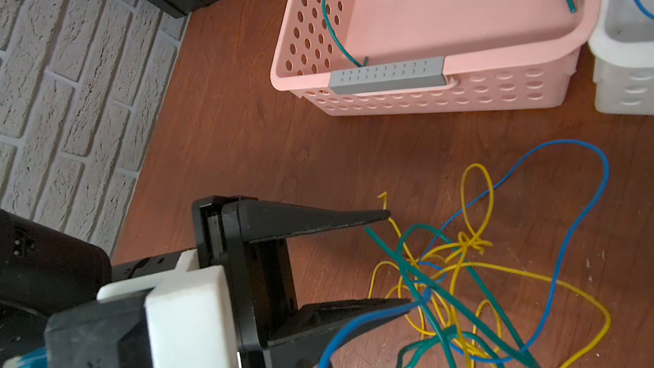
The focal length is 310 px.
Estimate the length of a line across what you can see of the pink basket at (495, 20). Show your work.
Actual size ≈ 21.0 cm
Opposite edges: (283, 19), (596, 19)
Size in pixels = 596 − 283 = 313 px
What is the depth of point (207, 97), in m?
0.473
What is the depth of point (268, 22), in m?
0.424
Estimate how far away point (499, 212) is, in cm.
22.0
